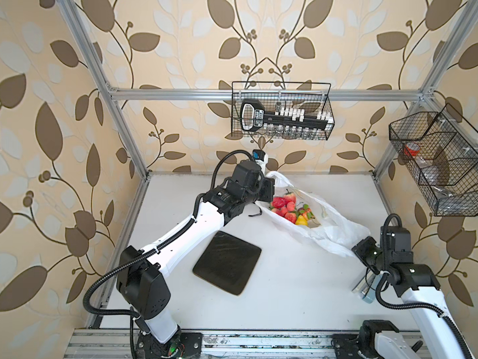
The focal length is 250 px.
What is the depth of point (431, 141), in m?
0.866
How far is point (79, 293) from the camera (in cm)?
81.3
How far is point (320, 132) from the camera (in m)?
0.879
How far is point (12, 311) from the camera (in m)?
0.578
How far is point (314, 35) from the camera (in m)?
0.794
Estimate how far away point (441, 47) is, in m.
0.824
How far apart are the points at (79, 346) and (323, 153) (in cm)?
119.3
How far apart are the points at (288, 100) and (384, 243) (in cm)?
61.5
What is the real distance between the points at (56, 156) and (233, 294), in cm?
69.5
